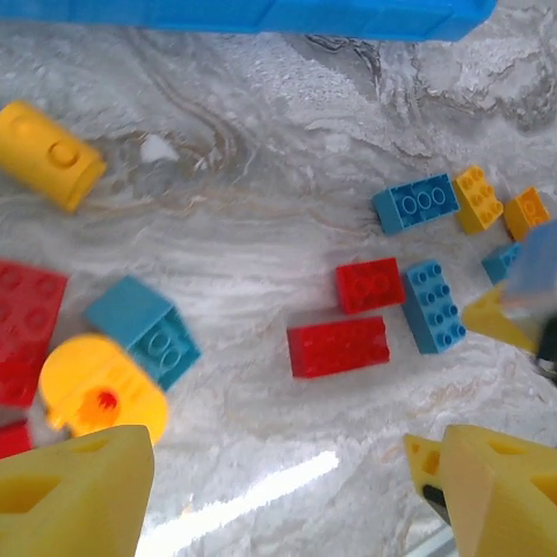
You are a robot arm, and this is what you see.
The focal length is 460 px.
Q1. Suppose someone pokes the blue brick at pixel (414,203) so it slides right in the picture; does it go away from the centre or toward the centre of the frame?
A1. away from the centre

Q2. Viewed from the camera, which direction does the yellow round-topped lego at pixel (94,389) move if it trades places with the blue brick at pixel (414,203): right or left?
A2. right

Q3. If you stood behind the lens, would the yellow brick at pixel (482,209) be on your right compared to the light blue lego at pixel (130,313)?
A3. yes

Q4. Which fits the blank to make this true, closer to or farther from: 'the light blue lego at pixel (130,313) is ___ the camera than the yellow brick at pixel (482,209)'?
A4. closer to

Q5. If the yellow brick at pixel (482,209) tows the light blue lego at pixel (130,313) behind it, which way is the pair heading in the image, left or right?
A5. right

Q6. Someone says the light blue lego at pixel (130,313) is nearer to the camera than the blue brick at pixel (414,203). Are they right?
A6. yes

